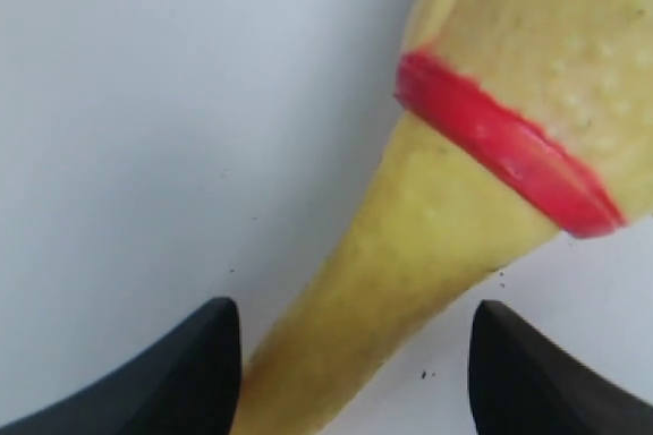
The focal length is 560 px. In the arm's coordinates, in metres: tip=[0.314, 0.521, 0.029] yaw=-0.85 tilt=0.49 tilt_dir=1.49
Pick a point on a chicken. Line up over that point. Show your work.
Chicken: pixel (556, 91)
Where the gripper would land: (356, 369)
Gap right in the picture ≈ 0.039 m
Gap up in the picture ≈ 0.054 m
Picture right, in the arm's axes = (cos(yaw), sin(yaw)) = (cos(-0.85), sin(-0.85)) = (0.660, -0.751)
Picture up, in the arm's axes = (-sin(yaw), cos(yaw)) = (0.751, 0.660)
Move = gap right * picture right + gap up * picture up = 0.039 * (0.660, -0.751) + 0.054 * (0.751, 0.660) = (0.066, 0.006) m
Goal = tip + move = (0.314, 0.521) + (0.066, 0.006) = (0.380, 0.527) m
Distance to move = sqrt(0.066^2 + 0.006^2) = 0.066 m
Lined up already (within 0.02 m)? 0.066 >= 0.02, so no
